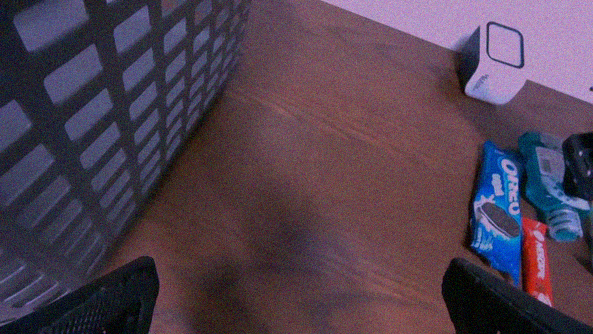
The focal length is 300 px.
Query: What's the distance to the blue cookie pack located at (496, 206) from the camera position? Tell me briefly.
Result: Somewhere near 35.9 centimeters.
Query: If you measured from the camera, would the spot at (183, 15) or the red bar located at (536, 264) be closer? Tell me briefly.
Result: The spot at (183, 15) is closest.
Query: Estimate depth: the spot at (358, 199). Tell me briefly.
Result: That's 34.6 centimeters.
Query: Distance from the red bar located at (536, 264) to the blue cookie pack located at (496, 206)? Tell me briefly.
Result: Around 7.3 centimeters.
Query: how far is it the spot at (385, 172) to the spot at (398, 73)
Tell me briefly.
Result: Straight line: 22.0 centimeters.
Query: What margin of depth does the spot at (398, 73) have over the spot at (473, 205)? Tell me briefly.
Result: It's 14.8 centimeters farther away.
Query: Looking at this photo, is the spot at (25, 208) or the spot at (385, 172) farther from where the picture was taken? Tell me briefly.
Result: The spot at (385, 172) is the more distant one.
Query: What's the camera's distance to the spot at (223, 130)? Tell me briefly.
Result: It's 35.5 centimeters away.
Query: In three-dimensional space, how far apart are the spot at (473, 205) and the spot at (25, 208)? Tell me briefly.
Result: Close to 40.7 centimeters.
